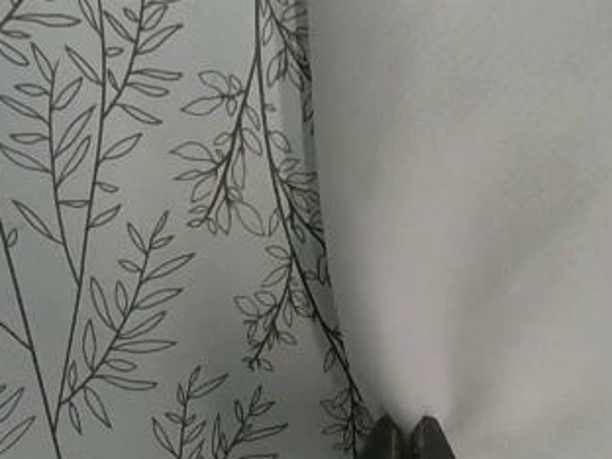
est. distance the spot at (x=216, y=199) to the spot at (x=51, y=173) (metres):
0.026
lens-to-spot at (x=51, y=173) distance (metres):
0.131
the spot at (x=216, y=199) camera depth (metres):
0.136
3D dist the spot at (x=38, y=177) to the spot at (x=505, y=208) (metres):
0.079
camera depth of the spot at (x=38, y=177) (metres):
0.131
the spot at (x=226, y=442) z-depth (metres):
0.143
